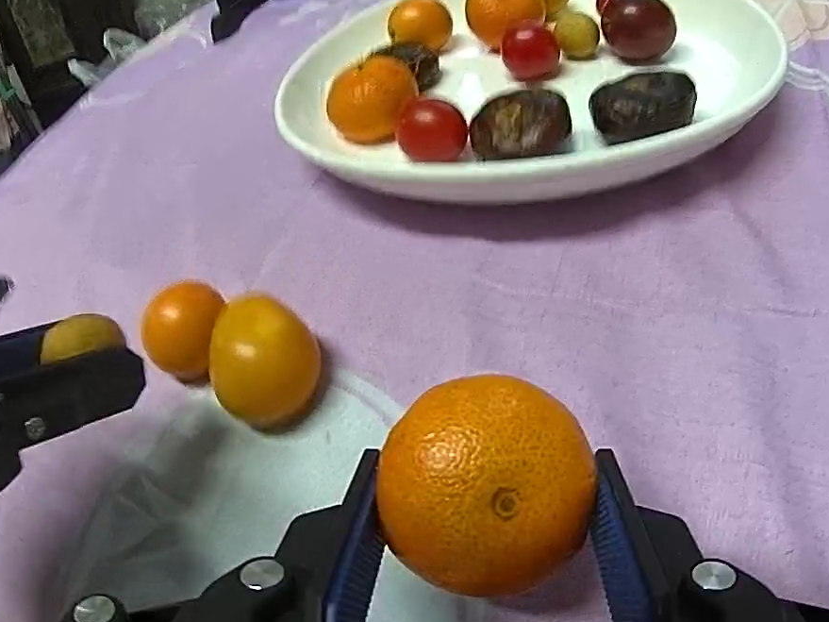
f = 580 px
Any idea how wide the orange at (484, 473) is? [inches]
about 1.6 inches
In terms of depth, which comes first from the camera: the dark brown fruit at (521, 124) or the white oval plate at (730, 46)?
the dark brown fruit
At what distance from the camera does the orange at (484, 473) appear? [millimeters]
about 95 millimeters
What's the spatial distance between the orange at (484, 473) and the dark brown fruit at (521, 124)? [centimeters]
about 15.5 centimeters
